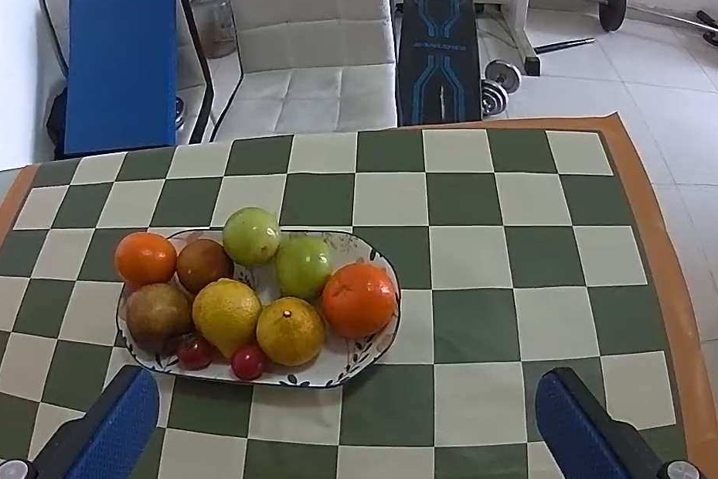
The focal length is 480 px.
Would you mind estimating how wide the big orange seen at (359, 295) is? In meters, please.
around 0.064 meters
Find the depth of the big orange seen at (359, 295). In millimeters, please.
around 383 millimeters
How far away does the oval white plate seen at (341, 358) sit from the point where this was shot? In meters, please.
around 0.401 meters
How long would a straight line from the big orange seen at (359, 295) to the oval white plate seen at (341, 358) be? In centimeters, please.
around 6.1 centimeters
